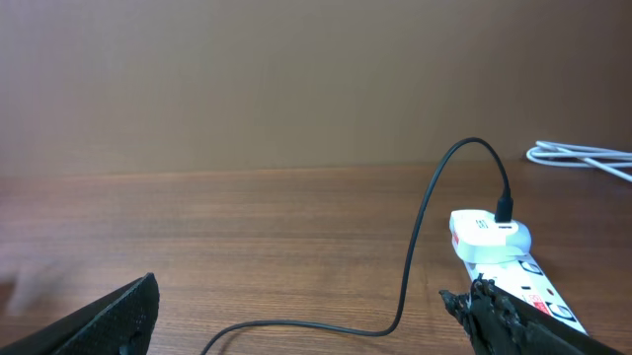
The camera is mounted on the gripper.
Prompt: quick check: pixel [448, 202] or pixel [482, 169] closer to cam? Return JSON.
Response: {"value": "pixel [448, 202]"}

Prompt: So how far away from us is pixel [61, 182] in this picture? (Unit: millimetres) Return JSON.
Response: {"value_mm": 685}

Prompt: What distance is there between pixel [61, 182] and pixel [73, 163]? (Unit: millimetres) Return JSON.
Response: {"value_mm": 49}

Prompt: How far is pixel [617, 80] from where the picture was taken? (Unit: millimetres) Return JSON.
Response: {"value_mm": 523}

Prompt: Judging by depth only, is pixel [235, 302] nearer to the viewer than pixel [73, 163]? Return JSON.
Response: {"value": true}

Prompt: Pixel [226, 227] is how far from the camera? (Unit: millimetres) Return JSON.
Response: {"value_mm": 469}

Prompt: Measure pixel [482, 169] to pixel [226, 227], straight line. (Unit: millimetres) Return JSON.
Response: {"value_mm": 446}

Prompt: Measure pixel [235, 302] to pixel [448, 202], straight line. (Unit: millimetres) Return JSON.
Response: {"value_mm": 331}

